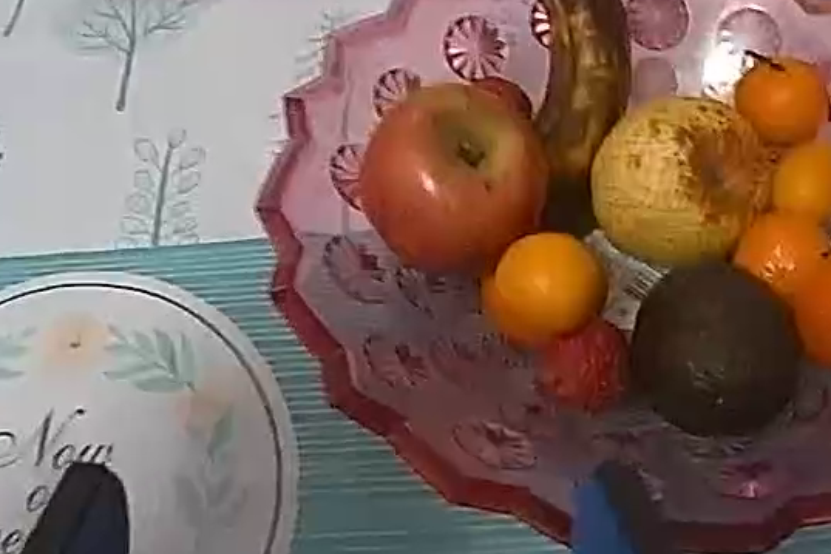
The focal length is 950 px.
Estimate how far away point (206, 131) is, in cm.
44.9
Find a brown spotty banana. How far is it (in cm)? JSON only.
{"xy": [580, 53], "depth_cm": 37.2}
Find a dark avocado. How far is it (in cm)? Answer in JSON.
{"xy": [714, 354], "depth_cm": 27.7}
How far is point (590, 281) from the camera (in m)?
0.299
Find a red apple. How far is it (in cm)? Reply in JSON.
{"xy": [451, 176], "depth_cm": 30.6}
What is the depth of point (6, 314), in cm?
39.9
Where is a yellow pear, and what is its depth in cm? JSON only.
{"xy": [680, 176], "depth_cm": 32.3}
